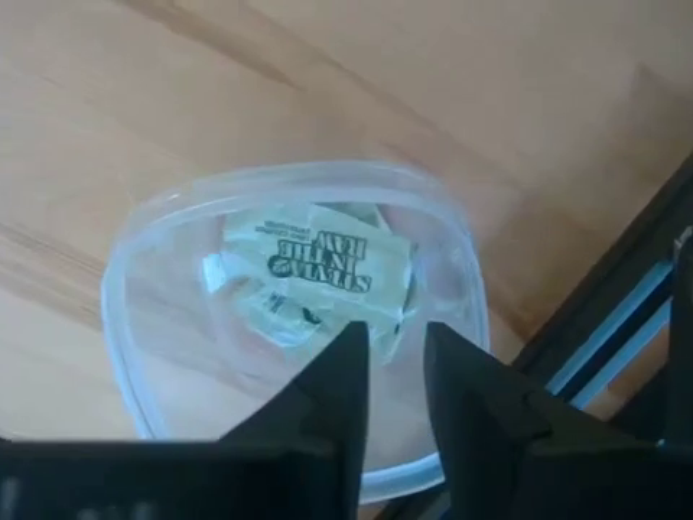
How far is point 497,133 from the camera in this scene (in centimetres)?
14.3

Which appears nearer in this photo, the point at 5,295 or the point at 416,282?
the point at 416,282

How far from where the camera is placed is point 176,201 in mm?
155

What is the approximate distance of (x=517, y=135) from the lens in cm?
14.3

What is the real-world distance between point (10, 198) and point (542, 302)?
18.8 cm

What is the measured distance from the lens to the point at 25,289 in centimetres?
17.5

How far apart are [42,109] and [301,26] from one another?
0.084 m

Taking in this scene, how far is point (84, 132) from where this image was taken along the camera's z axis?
148 mm

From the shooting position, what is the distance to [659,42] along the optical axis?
130mm

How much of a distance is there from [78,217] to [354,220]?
97 millimetres

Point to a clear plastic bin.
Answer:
(156, 246)

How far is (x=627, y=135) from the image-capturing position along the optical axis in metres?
0.142

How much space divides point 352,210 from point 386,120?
0.031 meters

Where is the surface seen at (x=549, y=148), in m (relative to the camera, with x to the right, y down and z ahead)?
(0.064, -0.035, 0.145)

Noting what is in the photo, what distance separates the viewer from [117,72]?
140 millimetres

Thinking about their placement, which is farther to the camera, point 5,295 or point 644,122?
point 5,295

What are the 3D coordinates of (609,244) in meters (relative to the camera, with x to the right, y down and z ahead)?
(0.090, -0.005, 0.157)

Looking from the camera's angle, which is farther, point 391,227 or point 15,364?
point 15,364
